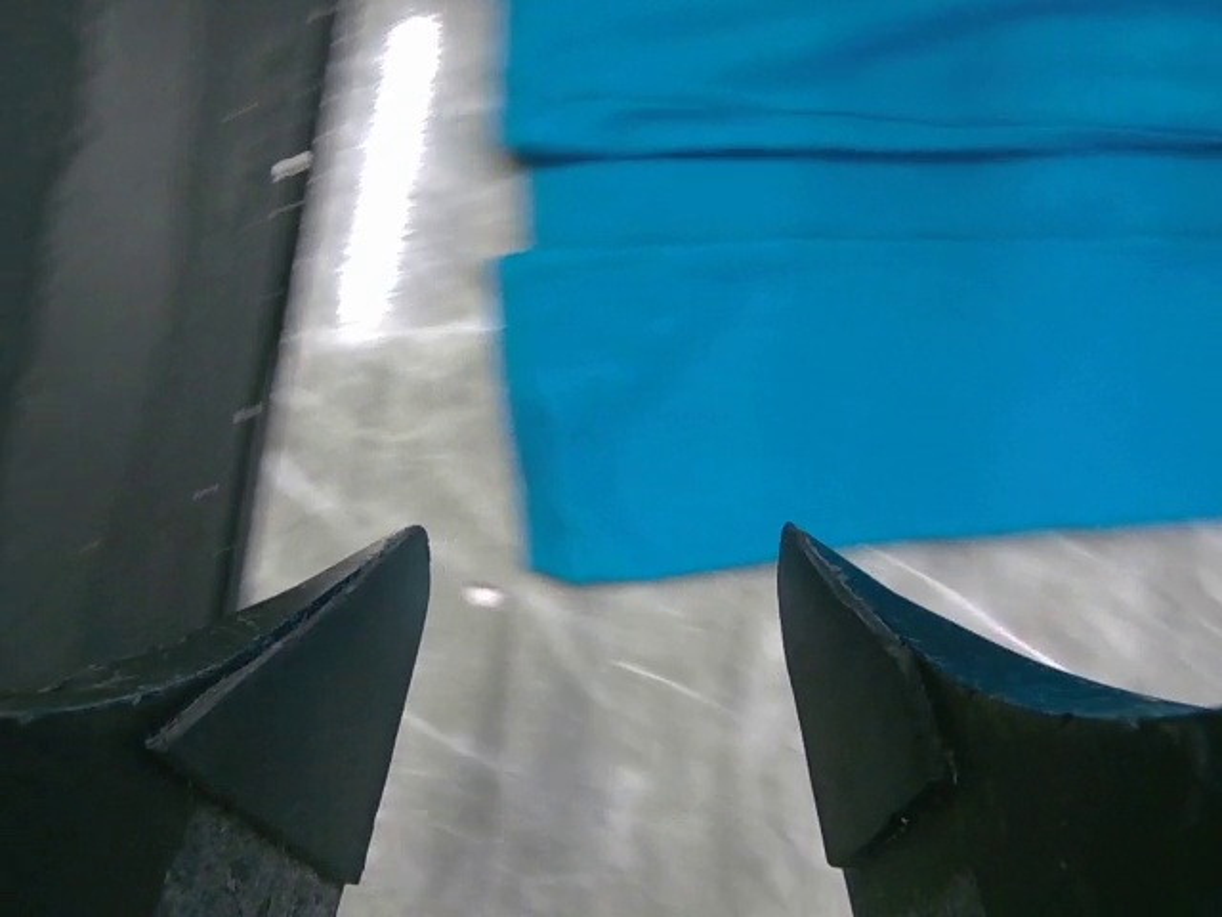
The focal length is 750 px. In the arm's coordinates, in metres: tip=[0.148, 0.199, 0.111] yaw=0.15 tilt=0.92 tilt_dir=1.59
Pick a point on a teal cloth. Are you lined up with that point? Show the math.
Teal cloth: pixel (867, 276)
Where the gripper would land if lowered vertically: (560, 521)
Offset right in the picture ~ 0.107 m
Offset up in the picture ~ 0.086 m
Picture right, in the arm's axes = (cos(yaw), sin(yaw)) = (cos(0.15), sin(0.15)) = (0.989, 0.149)
Picture up, in the arm's axes = (-sin(yaw), cos(yaw)) = (-0.149, 0.989)
Move = offset right * picture right + offset up * picture up = 0.107 * (0.989, 0.149) + 0.086 * (-0.149, 0.989) = (0.093, 0.101) m
Target = tip + move = (0.148, 0.199) + (0.093, 0.101) = (0.241, 0.300) m
Distance to move = sqrt(0.093**2 + 0.101**2) = 0.137 m
Lined up (within 0.02 m)? 0.137 >= 0.02, so no
